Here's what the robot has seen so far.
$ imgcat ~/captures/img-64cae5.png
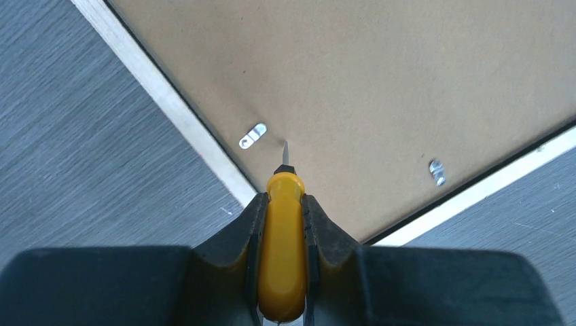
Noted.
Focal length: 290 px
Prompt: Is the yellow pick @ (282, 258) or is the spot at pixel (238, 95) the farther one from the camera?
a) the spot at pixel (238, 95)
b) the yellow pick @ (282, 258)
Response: a

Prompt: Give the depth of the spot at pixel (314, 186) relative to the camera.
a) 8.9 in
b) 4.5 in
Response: a

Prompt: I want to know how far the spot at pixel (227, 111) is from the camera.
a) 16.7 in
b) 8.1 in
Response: b

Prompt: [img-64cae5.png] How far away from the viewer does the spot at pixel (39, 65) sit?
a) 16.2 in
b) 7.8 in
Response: b

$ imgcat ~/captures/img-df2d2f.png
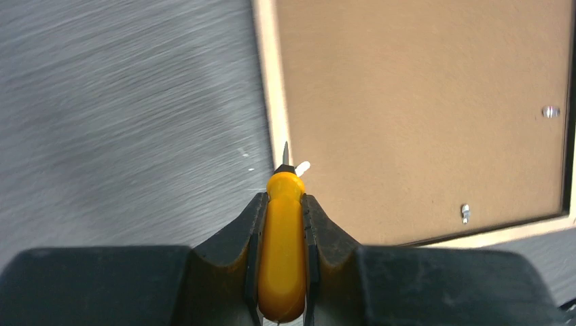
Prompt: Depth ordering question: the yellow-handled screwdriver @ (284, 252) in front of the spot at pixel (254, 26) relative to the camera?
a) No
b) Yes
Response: b

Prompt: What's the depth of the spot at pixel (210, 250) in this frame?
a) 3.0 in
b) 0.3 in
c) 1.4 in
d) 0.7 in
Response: a

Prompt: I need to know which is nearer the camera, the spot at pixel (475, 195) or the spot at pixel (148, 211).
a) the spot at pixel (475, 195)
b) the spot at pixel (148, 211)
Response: b

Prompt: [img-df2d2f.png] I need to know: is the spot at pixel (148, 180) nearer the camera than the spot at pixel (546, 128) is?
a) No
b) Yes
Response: b

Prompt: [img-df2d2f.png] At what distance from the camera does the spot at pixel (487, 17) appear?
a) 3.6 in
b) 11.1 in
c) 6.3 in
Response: b

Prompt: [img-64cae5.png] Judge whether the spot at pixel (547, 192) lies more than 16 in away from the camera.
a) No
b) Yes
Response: a

